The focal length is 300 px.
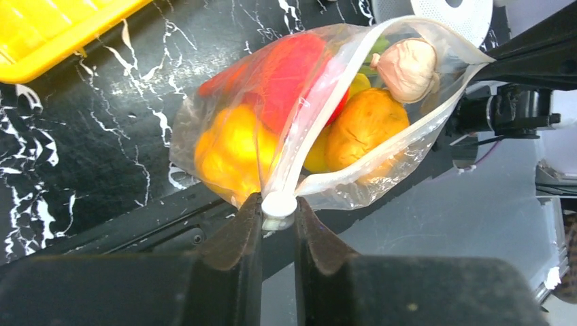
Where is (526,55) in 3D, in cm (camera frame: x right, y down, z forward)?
(15.7, -7.1, 18.7)

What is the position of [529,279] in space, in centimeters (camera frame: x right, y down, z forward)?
(60.5, 27.9, 71.3)

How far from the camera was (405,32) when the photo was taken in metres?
0.217

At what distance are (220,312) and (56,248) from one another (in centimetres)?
31.4

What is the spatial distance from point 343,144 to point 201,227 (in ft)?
0.685

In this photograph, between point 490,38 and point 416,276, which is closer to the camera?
point 416,276

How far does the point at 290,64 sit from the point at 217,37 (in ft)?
0.652

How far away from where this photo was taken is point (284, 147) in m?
0.139

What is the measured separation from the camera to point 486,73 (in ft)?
0.694

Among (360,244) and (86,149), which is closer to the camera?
(86,149)

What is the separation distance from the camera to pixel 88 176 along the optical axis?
0.950 feet

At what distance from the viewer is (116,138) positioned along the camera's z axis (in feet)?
0.981

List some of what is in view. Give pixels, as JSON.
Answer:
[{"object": "zipper", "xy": [318, 135]}]

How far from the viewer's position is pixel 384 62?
22.7 centimetres

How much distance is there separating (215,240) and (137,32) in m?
0.300

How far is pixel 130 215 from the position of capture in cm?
31.1

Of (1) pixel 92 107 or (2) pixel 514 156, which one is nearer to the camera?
(1) pixel 92 107

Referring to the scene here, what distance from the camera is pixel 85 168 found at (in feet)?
0.945
